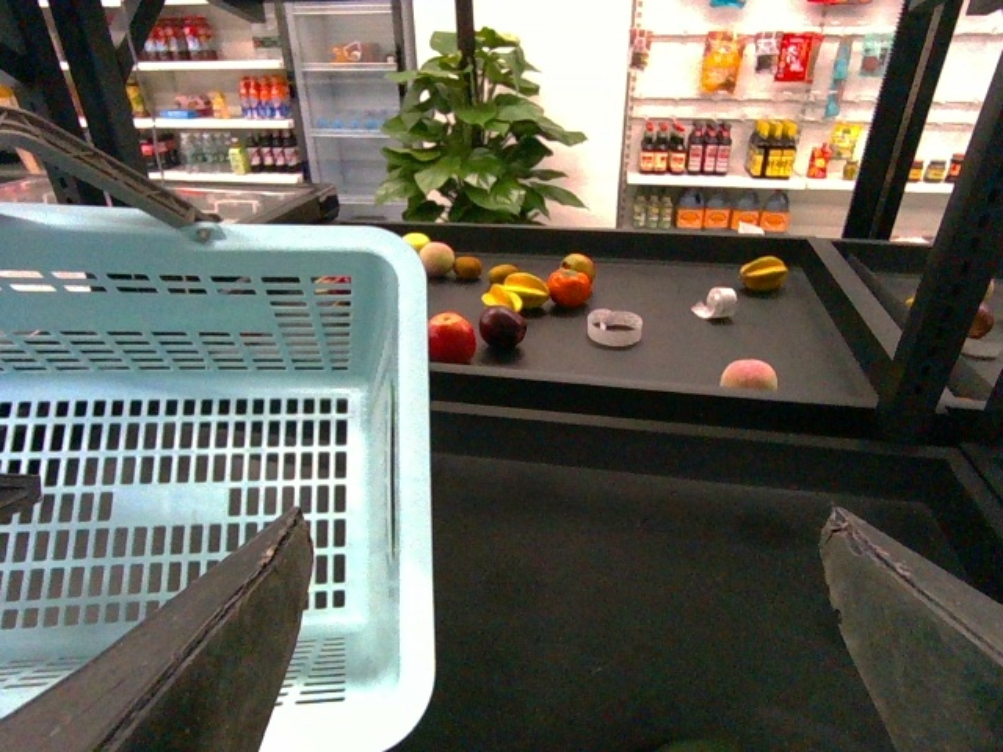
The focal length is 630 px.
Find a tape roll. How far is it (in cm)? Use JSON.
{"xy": [615, 328], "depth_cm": 119.6}
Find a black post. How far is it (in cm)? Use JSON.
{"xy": [956, 267], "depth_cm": 67.9}
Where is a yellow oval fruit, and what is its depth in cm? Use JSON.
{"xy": [528, 289], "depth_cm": 128.3}
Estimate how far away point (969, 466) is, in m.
0.72
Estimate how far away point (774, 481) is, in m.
0.79
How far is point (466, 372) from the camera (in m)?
0.93
